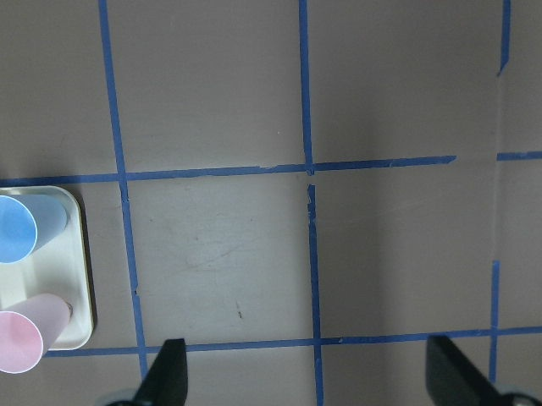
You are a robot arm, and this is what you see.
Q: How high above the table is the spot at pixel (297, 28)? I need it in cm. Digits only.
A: 0.0
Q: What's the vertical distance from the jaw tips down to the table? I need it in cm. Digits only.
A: 35.3
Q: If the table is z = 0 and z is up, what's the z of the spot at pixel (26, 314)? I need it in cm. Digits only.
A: 7.0
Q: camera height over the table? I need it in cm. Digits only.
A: 50.2
